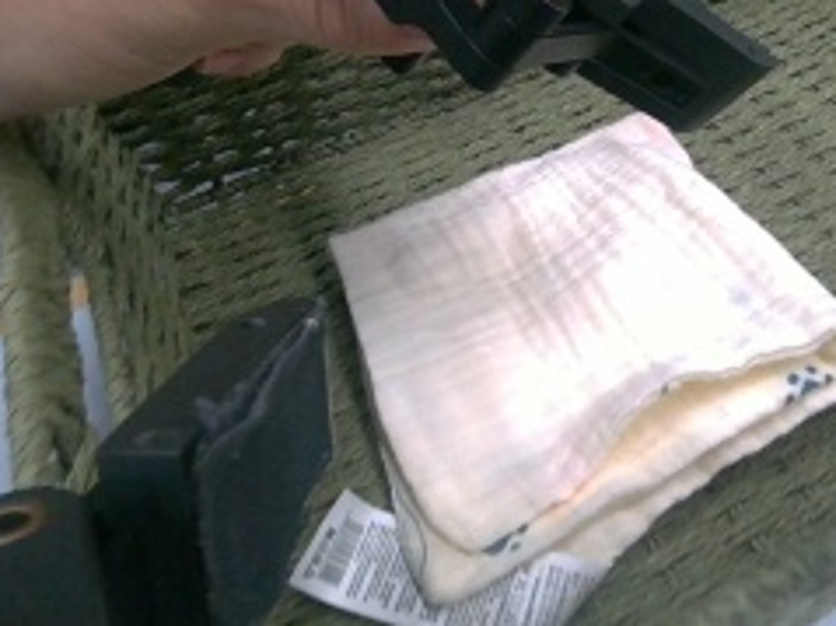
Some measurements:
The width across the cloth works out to 136 mm.
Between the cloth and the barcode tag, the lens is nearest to the barcode tag.
